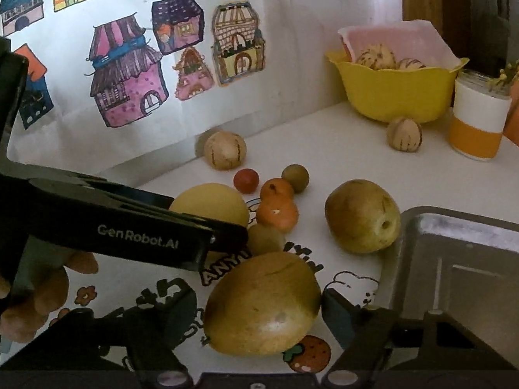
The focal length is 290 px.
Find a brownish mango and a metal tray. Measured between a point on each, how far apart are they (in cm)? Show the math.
Brownish mango: at (262, 304), depth ≈ 11.9 cm
Metal tray: at (488, 267), depth ≈ 17.4 cm
Difference in the image plane ≈ 17.9 cm
Depth difference = 17.4 − 11.9 = 5.5 cm
Distance = √(difference in the image plane² + depth difference²) = √(17.9² + 5.5²) = 18.7 cm
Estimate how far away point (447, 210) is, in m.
0.21
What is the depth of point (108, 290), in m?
0.20
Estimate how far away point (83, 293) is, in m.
0.20
